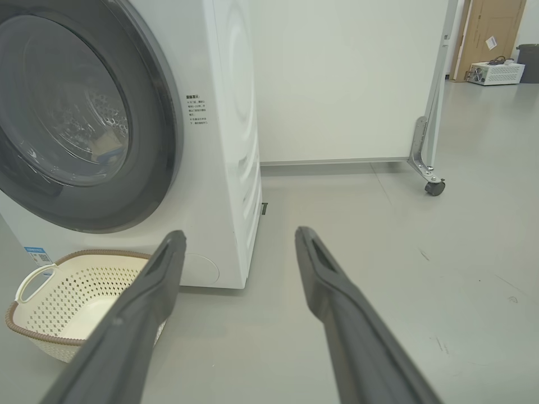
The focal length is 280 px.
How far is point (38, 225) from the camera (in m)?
0.66
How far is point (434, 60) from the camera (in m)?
0.93
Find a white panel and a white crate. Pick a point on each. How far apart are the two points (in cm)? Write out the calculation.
White panel: pixel (343, 84), depth ≈ 99.3 cm
White crate: pixel (494, 73), depth ≈ 230.6 cm
Difference across the image ≈ 190.2 cm
Depth difference = 230.6 - 99.3 = 131.3 cm
Distance = √(difference across the image² + depth difference²) = √(190.2² + 131.3²) = 231.1 cm
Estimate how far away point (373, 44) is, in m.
0.92
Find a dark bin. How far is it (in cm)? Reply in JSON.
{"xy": [538, 55], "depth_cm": 230.3}
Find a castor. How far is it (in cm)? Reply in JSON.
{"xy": [434, 186], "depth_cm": 96.4}
